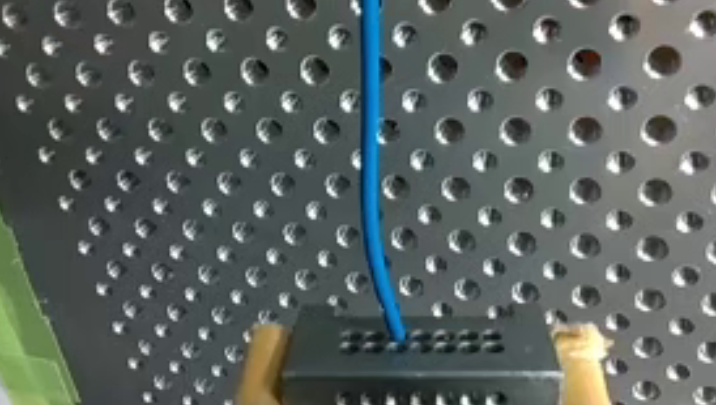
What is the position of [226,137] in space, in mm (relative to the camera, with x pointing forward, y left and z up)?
(265, 43, 21)

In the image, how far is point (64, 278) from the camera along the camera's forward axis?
1.073 ft

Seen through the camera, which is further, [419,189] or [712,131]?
[419,189]

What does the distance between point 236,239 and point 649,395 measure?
15.8 cm

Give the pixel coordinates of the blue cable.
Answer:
(372, 103)

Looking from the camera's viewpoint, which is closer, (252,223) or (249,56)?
(249,56)

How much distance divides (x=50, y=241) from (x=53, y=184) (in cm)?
2.9

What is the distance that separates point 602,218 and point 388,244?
7.2 cm

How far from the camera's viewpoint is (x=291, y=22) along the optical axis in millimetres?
235

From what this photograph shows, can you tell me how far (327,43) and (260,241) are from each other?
3.26 inches

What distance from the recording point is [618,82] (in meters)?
0.214

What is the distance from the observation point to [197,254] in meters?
0.297

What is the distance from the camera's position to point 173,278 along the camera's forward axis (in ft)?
1.009

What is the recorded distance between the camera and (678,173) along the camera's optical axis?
22.2 centimetres

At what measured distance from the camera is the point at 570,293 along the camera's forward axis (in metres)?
0.255

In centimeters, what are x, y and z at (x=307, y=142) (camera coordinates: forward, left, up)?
(25.6, 1.6, 1.9)

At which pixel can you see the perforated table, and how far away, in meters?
(704, 168), 0.219 meters

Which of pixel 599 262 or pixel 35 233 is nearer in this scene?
pixel 599 262

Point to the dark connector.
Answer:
(419, 351)

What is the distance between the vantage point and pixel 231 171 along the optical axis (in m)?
0.271
